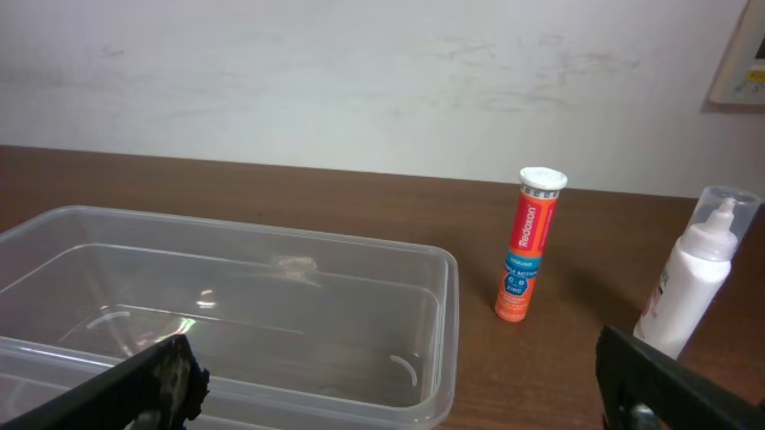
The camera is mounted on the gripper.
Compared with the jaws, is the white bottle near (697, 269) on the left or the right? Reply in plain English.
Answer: Right, no doubt.
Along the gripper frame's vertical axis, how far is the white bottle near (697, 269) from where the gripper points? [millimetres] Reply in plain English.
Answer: Go 71 mm down.
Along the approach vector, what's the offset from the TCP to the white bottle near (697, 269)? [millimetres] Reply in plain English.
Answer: 151 mm from the fingertips.
